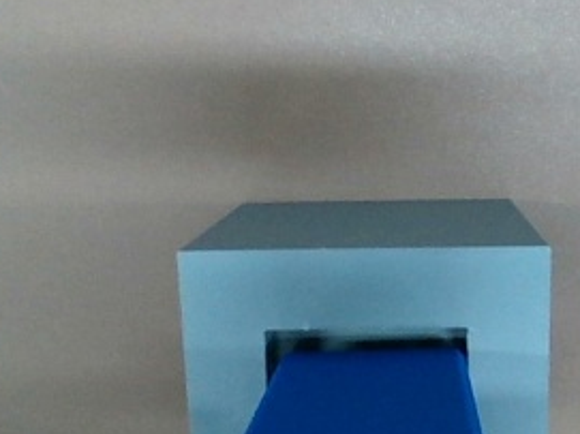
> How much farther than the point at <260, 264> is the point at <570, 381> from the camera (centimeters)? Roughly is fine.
7 cm
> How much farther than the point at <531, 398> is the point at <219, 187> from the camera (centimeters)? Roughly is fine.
8 cm
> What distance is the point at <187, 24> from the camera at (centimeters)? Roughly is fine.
28 cm
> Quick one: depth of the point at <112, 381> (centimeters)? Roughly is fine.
30 cm
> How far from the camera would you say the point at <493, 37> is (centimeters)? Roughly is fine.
26 cm
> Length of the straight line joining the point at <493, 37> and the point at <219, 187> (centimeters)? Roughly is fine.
10 cm
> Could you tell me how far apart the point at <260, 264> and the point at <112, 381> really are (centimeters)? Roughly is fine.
12 cm
